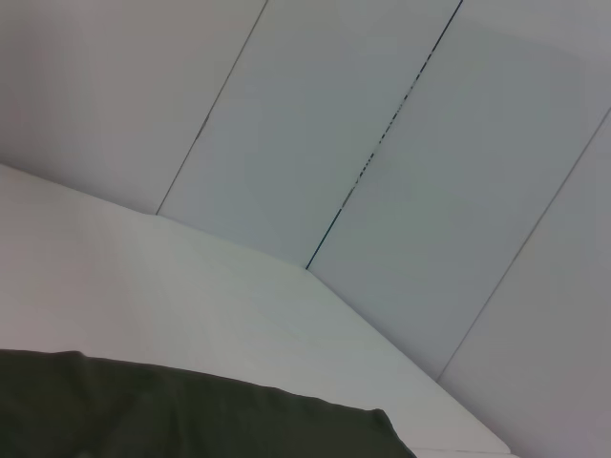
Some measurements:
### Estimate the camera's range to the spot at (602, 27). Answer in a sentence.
From the viewpoint of this photo, the spot at (602, 27) is 101.6cm away.

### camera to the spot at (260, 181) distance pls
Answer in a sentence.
The camera is separated from the spot at (260, 181) by 114.5cm.

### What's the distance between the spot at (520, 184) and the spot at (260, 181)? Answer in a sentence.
The spot at (520, 184) and the spot at (260, 181) sit about 48.3cm from each other.

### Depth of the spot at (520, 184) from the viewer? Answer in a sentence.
The spot at (520, 184) is at a depth of 104.5cm.

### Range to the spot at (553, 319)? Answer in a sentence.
The camera sees the spot at (553, 319) at a depth of 95.0cm.

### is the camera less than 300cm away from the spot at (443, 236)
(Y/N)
Y

